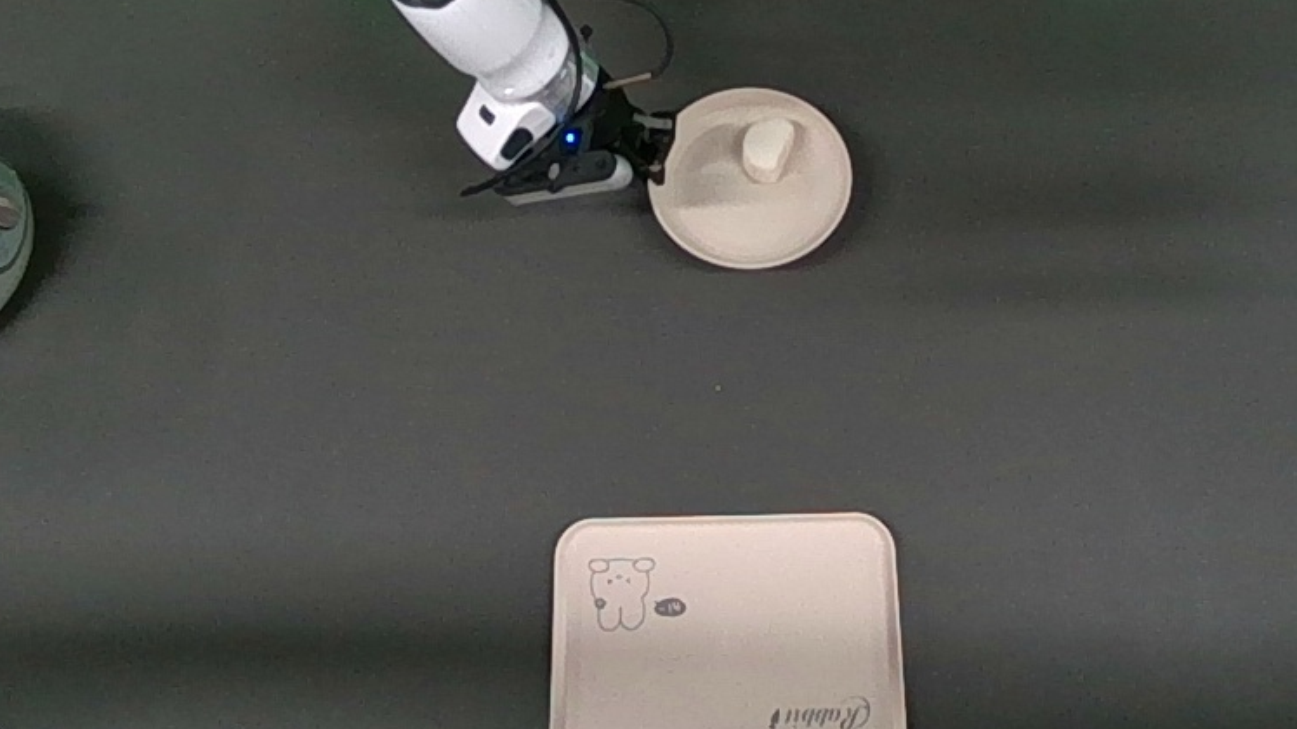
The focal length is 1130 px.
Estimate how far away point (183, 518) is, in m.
1.05
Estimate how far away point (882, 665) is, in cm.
97.9
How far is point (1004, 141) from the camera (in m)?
1.15
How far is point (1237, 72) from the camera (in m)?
1.17
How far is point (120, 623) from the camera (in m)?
1.02
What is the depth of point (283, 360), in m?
1.10
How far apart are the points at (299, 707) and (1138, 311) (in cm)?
84.7
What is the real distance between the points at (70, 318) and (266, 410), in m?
0.23
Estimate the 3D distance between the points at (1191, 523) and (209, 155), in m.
1.03
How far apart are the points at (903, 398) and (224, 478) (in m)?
0.64
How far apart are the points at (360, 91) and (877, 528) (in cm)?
69.7
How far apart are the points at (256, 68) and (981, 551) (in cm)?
89.2
